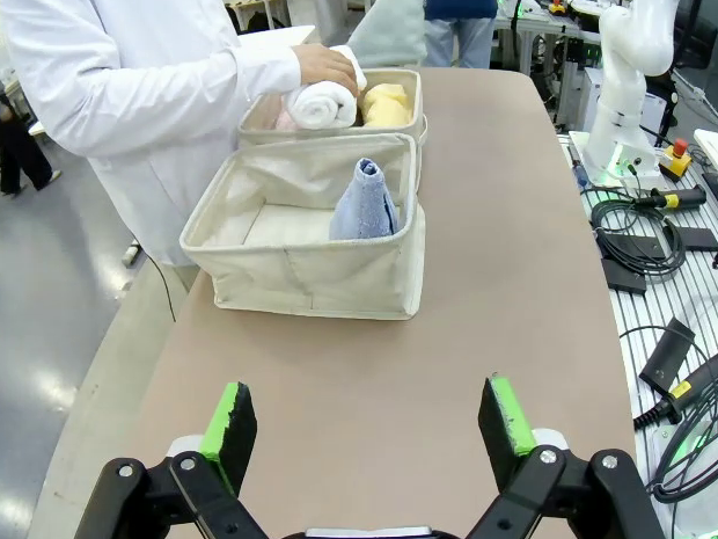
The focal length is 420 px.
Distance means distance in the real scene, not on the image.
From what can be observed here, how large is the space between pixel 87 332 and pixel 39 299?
0.54 meters

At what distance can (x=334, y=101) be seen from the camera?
545mm

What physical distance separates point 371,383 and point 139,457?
29.6 cm

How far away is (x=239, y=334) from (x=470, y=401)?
29.9cm

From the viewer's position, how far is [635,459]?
1.196ft

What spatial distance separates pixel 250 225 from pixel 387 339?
0.976ft

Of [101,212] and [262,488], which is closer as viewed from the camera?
[262,488]

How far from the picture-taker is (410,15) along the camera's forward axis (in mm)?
674

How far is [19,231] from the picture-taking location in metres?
2.35

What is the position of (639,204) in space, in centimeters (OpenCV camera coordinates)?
(63.0, -14.8, 78.9)

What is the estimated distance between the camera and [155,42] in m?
0.52

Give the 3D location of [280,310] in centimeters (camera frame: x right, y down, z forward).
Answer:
(-10.1, 5.2, 53.6)

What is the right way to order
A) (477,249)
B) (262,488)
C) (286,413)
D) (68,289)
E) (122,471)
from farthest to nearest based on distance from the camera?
(68,289) → (477,249) → (286,413) → (262,488) → (122,471)

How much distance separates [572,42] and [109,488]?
112.54 inches

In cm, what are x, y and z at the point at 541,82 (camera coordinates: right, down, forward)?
(136.9, -140.4, 274.2)

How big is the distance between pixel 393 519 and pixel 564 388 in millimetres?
241

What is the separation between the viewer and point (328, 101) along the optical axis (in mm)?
542

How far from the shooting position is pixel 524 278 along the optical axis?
0.54m

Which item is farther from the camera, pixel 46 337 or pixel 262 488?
pixel 46 337

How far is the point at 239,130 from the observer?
60.7cm

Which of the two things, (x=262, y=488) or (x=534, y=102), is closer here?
(x=262, y=488)

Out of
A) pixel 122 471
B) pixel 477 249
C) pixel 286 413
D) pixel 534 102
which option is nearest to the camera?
pixel 122 471

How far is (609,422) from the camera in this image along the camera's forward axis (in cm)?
39.6
